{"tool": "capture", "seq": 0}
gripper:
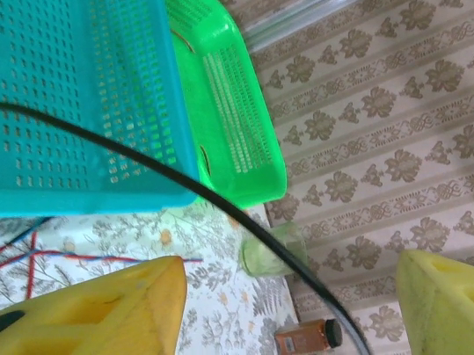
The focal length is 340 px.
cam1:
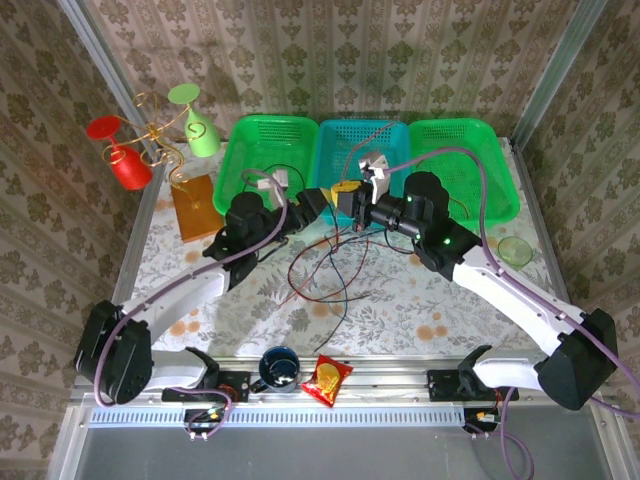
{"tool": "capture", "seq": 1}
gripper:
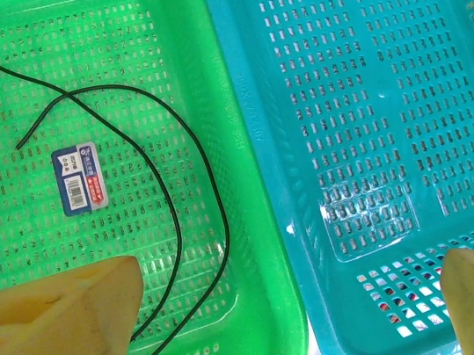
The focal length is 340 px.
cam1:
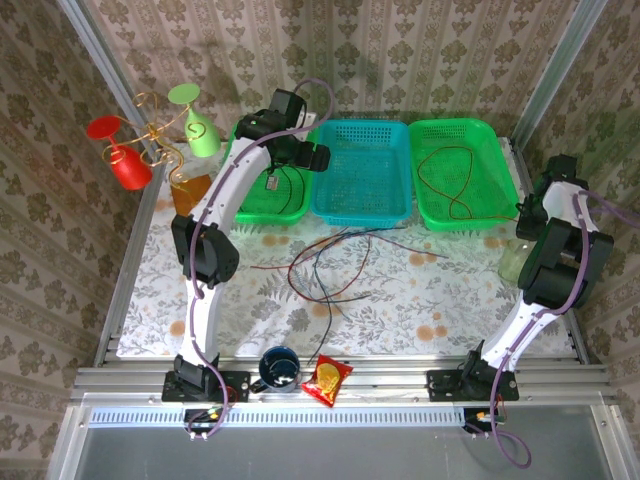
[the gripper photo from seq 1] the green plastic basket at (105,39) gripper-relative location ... Left 15.6 cm; up 2.6 cm; forward 23.3 cm.
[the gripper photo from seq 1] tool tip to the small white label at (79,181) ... 24.6 cm.
